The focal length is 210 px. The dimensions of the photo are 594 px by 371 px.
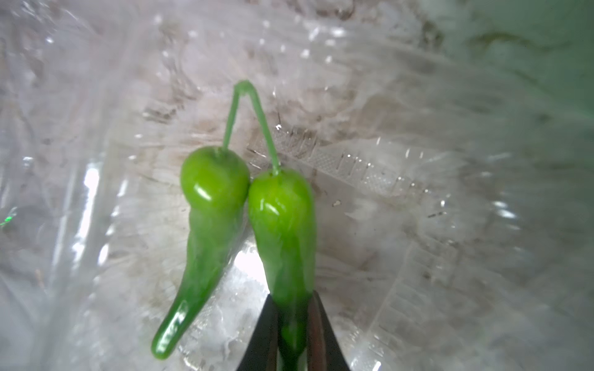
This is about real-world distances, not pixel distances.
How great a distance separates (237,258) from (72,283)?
0.335 ft

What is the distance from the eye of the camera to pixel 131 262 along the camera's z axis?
0.116m

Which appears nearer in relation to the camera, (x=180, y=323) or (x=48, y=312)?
(x=180, y=323)

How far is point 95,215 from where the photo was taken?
11.5 centimetres

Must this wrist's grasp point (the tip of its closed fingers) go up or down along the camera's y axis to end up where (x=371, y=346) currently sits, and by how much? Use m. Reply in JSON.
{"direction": "down", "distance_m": 0.028}

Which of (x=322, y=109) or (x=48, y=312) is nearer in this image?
(x=322, y=109)

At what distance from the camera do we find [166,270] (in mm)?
114

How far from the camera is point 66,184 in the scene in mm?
115

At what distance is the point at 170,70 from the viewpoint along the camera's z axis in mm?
103

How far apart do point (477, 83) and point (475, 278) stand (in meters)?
0.084

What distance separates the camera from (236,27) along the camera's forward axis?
9.7cm

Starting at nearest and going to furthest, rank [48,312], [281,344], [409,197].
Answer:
1. [281,344]
2. [409,197]
3. [48,312]

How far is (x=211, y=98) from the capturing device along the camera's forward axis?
10.2 cm

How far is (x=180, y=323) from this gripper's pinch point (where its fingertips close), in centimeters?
5.6

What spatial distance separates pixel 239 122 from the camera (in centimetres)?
10.2

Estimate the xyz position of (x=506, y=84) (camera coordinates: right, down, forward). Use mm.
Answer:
(92, -40, 89)

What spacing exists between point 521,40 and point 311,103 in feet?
0.295

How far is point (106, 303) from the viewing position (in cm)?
12.1

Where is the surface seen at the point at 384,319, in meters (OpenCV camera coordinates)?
(0.046, 0.064, 0.106)

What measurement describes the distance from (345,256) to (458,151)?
0.226 feet

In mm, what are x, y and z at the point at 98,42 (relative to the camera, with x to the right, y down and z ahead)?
(-98, -67, 105)

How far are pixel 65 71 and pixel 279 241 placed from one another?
139 millimetres

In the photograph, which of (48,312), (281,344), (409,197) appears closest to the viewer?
(281,344)

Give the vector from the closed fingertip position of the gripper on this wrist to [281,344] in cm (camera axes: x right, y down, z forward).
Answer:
(-0.5, 0.6, -1.7)

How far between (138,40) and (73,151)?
0.217 feet

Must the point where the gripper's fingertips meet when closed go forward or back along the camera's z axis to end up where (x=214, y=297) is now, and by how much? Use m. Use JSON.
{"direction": "forward", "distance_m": 0.018}
